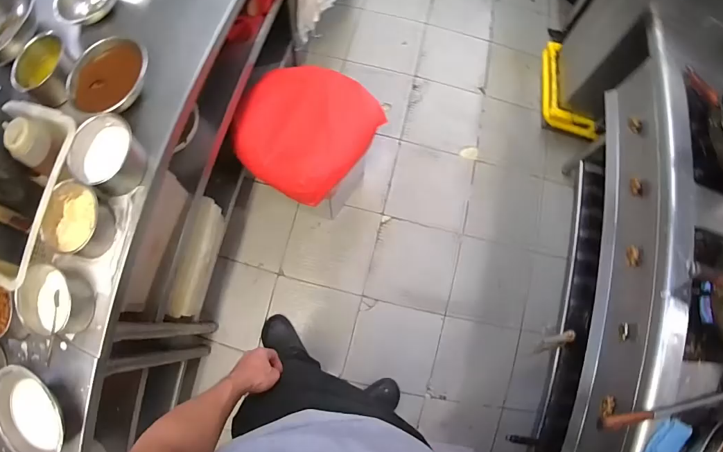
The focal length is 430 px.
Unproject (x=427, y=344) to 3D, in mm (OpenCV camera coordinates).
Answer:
(226, 413, 1422)

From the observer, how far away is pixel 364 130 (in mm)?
1133

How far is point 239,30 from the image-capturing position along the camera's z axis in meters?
1.026

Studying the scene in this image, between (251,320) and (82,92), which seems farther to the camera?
(251,320)

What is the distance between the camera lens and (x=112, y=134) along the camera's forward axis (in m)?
0.587

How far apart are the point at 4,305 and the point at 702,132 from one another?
1.534 metres

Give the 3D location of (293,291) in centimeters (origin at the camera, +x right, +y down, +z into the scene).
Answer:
(-22.9, 22.5, 143.2)

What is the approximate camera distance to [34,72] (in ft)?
2.072

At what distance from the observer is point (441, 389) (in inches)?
54.44

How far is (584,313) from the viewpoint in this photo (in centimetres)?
124.4

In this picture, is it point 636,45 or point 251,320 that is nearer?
point 636,45

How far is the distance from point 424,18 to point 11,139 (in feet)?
5.363

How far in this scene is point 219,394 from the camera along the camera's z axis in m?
0.530

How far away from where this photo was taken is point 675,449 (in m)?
0.606

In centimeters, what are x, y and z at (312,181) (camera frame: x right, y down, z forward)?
(-12.4, -11.1, 106.8)

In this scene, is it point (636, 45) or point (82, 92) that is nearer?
point (82, 92)

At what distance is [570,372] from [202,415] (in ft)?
3.854

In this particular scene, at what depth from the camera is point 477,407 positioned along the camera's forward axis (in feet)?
4.483

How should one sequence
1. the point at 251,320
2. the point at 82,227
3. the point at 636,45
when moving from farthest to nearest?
the point at 251,320 > the point at 636,45 > the point at 82,227

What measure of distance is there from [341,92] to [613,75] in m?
0.857

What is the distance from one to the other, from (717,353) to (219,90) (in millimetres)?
1389

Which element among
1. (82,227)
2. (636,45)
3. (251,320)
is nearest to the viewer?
(82,227)

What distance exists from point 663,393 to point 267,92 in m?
1.235
